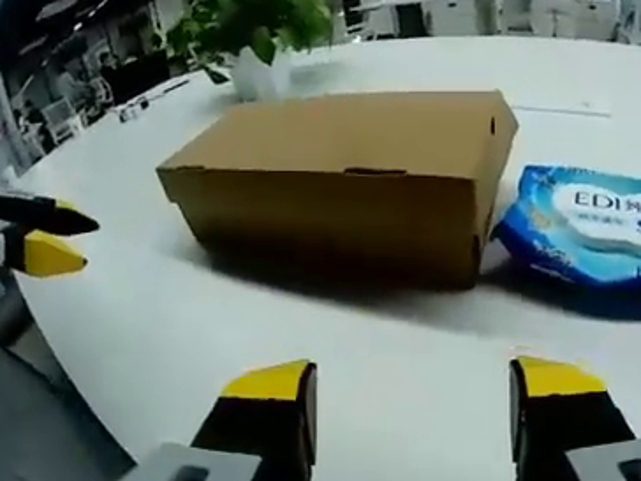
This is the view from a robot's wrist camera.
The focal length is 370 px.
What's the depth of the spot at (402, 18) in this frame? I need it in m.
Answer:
3.753 metres
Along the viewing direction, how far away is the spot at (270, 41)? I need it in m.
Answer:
0.633 metres
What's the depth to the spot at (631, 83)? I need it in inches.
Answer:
17.3 inches
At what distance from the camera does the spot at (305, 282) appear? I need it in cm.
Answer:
29.6 centimetres
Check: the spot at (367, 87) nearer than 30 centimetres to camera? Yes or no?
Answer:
no
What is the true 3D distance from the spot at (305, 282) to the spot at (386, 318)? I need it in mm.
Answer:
77 millimetres
